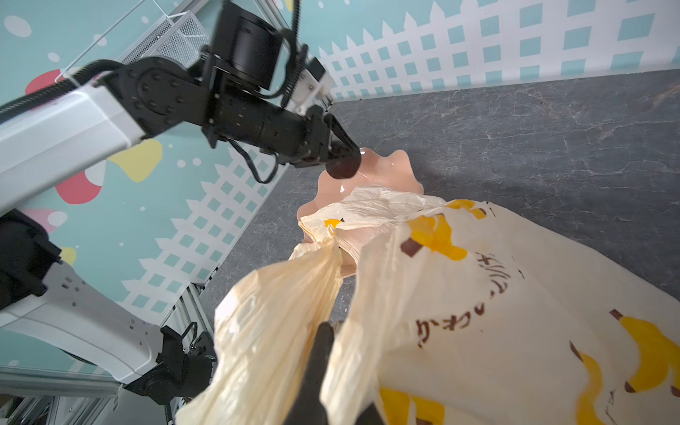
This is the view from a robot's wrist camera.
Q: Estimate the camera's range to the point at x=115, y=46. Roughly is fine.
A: 499mm
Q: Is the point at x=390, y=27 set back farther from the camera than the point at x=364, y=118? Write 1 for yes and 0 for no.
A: 0
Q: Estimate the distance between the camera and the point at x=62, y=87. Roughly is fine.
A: 217mm
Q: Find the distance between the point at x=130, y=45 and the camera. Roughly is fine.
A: 511mm
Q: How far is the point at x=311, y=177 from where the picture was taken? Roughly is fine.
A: 653mm
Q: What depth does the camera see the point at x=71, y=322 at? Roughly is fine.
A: 286mm
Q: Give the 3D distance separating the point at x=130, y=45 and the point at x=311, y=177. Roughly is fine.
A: 477mm
